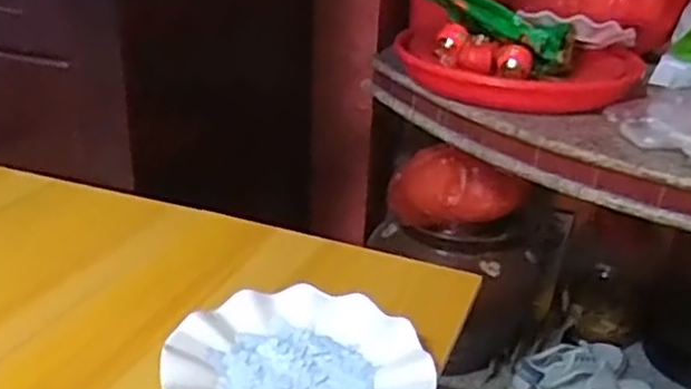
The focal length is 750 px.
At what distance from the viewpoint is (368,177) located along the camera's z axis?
1.396 metres

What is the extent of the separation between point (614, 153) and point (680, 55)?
12.37 inches

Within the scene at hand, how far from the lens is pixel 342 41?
127.6 centimetres

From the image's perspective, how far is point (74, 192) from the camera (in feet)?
2.662

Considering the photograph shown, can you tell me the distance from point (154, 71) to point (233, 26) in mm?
151

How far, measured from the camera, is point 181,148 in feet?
4.397

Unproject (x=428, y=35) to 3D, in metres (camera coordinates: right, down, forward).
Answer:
(0.139, -0.263, 1.258)

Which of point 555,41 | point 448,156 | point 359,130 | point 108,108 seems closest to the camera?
point 108,108

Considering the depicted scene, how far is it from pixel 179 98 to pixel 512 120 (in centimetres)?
57.9

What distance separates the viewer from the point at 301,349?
563mm

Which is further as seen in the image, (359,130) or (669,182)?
(359,130)

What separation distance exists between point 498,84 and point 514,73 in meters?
0.082

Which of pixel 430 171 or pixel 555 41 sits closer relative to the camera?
pixel 555 41

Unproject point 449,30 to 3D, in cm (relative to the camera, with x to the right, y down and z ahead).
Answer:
(15.9, -24.7, 115.2)

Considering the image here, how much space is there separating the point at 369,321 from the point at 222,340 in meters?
0.117

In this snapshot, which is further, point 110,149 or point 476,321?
point 476,321

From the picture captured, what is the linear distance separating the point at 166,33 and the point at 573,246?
827 millimetres

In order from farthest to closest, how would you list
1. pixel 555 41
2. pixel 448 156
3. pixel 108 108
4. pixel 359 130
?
pixel 359 130 → pixel 448 156 → pixel 555 41 → pixel 108 108

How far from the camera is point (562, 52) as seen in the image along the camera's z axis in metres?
1.023

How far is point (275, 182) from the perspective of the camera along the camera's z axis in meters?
1.392

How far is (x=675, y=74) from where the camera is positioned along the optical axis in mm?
1109

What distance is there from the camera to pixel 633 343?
135.9 cm

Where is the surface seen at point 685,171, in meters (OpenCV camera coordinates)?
(0.383, -0.026, 0.831)
